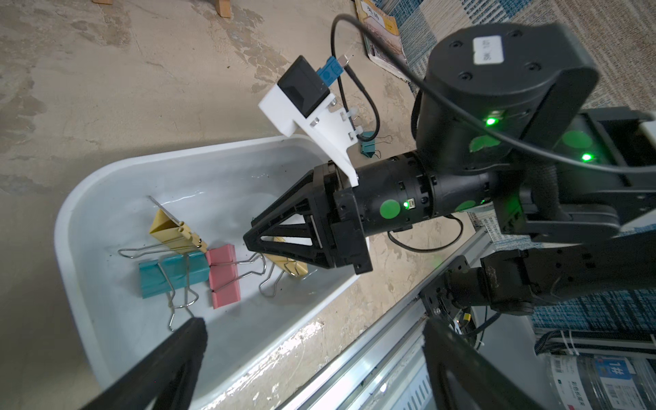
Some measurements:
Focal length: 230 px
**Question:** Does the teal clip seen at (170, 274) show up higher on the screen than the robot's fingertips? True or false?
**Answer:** True

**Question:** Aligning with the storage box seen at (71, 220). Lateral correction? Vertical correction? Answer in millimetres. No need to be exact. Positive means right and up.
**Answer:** (-145, +16)

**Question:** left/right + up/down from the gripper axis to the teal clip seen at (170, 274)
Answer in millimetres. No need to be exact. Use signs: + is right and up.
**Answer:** (-122, -50)

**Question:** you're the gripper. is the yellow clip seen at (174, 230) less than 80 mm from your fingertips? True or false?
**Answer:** False

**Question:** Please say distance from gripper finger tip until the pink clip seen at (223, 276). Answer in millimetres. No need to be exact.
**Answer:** 152

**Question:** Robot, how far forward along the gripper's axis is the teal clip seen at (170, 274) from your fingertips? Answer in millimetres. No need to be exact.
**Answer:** 81

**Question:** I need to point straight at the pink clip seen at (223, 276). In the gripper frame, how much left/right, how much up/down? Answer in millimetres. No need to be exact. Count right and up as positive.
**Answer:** (-89, -72)

